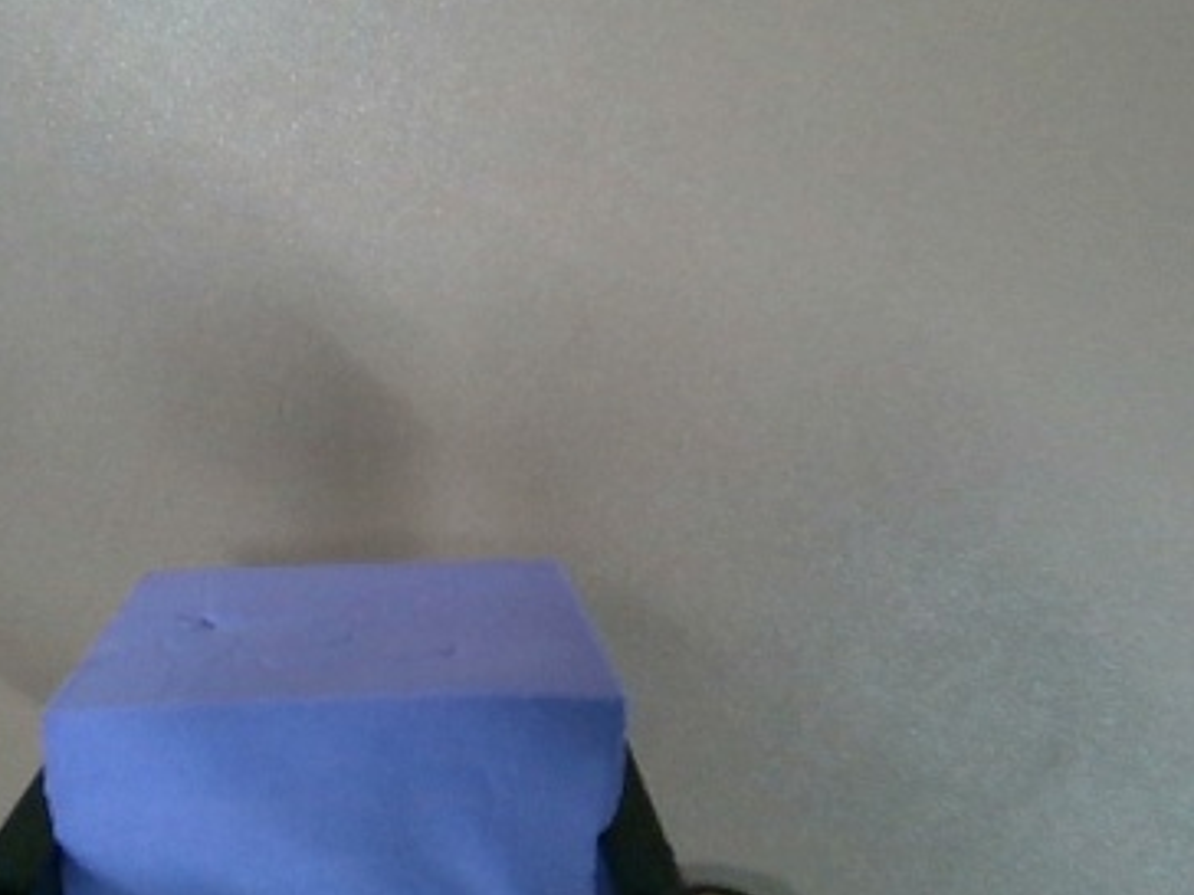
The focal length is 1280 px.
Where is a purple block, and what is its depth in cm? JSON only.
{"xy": [336, 785], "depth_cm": 13.1}
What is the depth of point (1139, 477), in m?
0.22
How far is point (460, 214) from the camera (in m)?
0.22
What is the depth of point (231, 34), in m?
0.22
